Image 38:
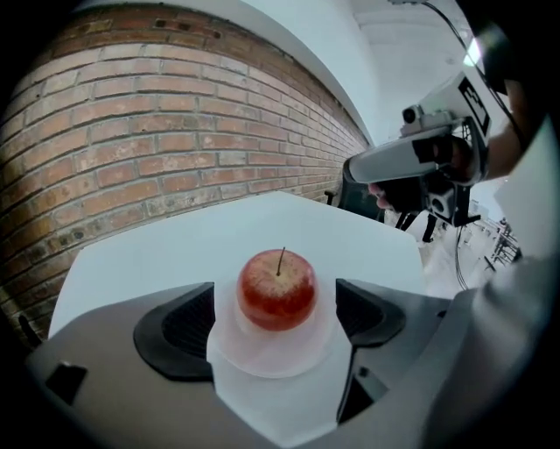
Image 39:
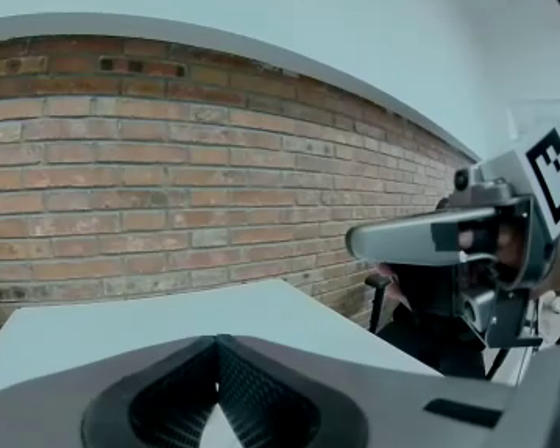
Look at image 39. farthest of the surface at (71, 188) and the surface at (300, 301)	The surface at (300, 301)
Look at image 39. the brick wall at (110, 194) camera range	45.9 centimeters
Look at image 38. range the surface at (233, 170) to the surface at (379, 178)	45.7 centimeters
